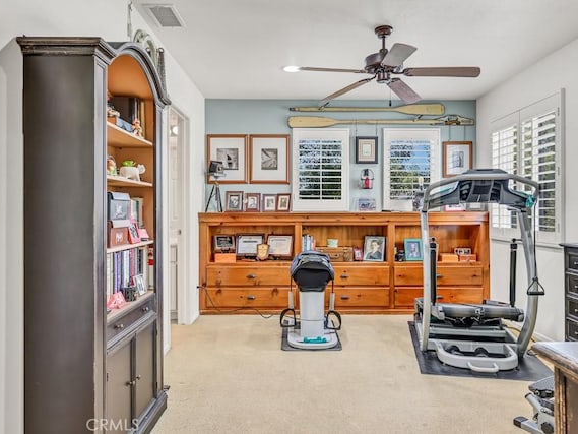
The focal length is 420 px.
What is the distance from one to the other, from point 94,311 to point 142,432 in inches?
40.8

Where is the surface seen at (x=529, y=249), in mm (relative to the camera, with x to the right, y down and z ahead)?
(2096, 283, 3627)

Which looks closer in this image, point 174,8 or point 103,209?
point 103,209

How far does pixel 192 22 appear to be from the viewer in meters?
3.32

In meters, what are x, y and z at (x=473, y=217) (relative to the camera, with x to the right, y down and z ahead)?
(2.39, 0.00, 5.40)

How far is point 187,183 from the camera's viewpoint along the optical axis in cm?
491

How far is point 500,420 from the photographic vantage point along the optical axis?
2.62 meters

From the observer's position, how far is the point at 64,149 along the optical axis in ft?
5.74

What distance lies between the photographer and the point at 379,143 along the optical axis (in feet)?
18.9

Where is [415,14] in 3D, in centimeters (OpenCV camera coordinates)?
(96, -153, 316)

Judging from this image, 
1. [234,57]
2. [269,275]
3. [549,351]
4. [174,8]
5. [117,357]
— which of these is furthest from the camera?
[269,275]

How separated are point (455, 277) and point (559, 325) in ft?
5.04

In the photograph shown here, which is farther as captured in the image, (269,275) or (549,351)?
(269,275)

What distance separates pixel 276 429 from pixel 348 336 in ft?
6.62

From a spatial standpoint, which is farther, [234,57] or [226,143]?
[226,143]

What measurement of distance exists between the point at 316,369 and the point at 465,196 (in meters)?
1.97

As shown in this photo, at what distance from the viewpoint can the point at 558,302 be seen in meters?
3.93

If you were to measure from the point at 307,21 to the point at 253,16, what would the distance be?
424 millimetres

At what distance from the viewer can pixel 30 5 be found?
1.92 m

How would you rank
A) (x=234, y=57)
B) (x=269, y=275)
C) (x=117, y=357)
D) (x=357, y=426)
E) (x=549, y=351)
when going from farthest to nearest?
(x=269, y=275) → (x=234, y=57) → (x=357, y=426) → (x=117, y=357) → (x=549, y=351)

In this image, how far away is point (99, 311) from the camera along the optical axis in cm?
180

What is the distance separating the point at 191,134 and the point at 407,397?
360 centimetres

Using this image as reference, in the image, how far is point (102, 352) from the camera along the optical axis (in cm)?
182
